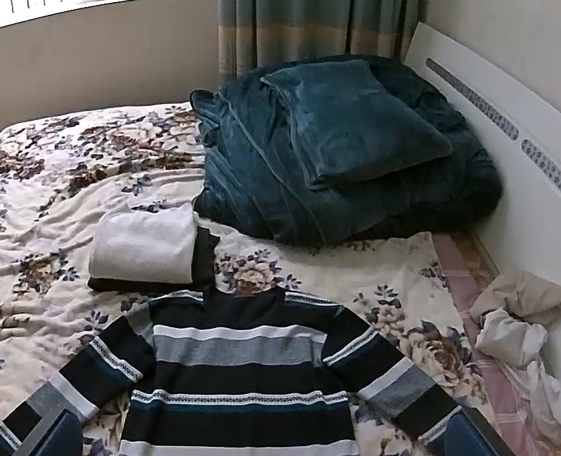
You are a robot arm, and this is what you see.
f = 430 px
Input: what depth is the spot at 69,381 at
Measure in inches.
Output: 24.3 inches.
Input: For this image, determine the depth of the spot at 394,98. Measure in inches.
Output: 40.2 inches.
Input: Is the distance from the camera to the spot at 43,69 smaller than the distance from the camera to the spot at 47,155? (Y/N)
Output: N.
Input: Camera-to-spot at 309,58 range? Measure in inches.
Output: 61.8 inches.
Input: Guess how far the spot at 176,173 is from the lens. Measure in inches.
Output: 44.8 inches.
Input: the depth at the spot at 378,225? Measure in inches.
Output: 37.7 inches.
